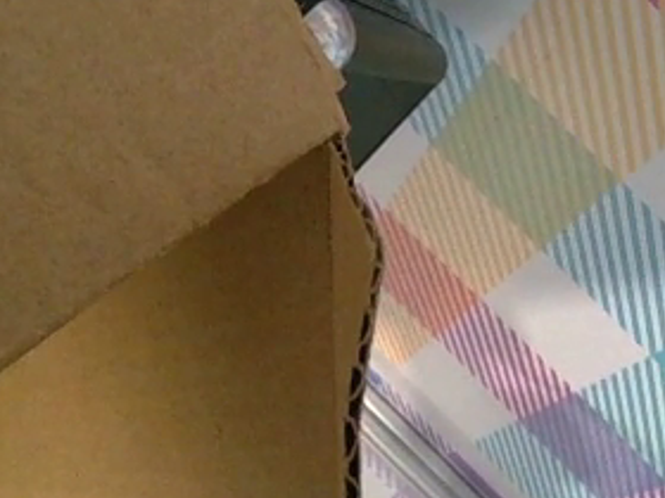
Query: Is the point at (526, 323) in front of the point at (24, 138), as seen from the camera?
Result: No.
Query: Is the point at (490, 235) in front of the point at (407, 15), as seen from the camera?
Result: No.
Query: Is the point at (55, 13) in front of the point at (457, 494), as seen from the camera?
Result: Yes.
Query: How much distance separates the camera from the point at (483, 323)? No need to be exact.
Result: Around 63 centimeters.
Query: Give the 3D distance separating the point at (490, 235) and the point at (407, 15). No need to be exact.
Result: Around 16 centimeters.
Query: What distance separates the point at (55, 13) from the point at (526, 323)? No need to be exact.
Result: Around 54 centimeters.
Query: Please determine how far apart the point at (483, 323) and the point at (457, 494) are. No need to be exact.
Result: Around 25 centimeters.
